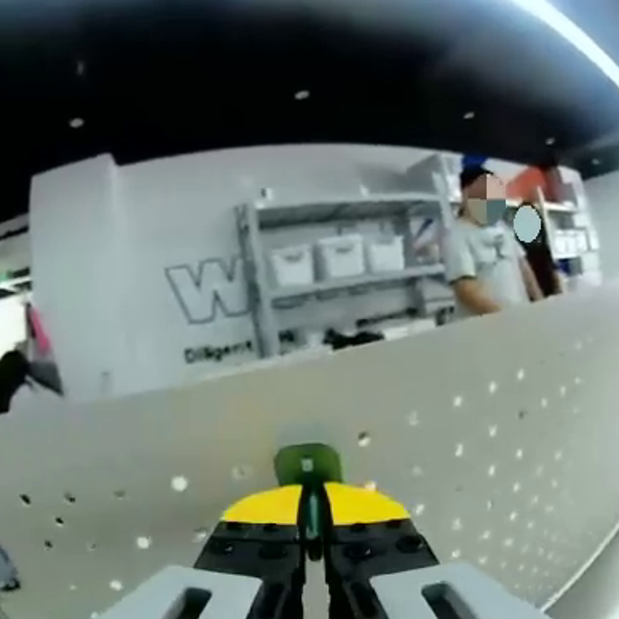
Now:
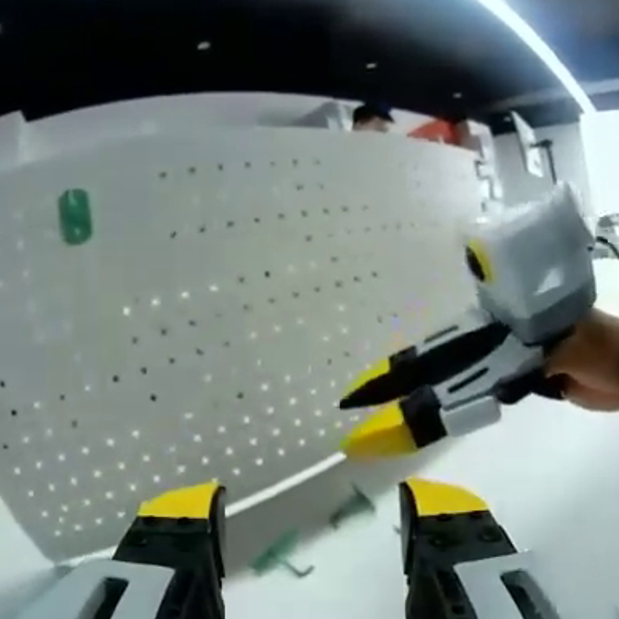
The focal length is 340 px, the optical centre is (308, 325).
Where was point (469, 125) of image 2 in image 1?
[561, 171]
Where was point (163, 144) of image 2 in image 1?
[456, 344]
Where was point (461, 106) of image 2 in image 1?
[552, 151]
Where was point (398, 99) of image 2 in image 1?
[493, 148]
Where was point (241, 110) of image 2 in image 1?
[342, 164]
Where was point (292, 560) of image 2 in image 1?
out of view
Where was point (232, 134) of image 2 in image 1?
[530, 315]
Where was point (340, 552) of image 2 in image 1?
out of view
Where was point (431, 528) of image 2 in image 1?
on the gripper
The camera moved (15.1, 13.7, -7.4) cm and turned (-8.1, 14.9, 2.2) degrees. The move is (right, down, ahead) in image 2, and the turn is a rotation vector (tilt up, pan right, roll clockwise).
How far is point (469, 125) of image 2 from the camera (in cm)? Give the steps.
Same point in image 1: (561, 171)
Lens distortion: too large to triangulate
Estimated depth ≈ 386.7 cm
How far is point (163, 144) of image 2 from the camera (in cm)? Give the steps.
Same point in image 1: (456, 344)
Lens distortion: too large to triangulate
Estimated depth ≈ 23.7 cm
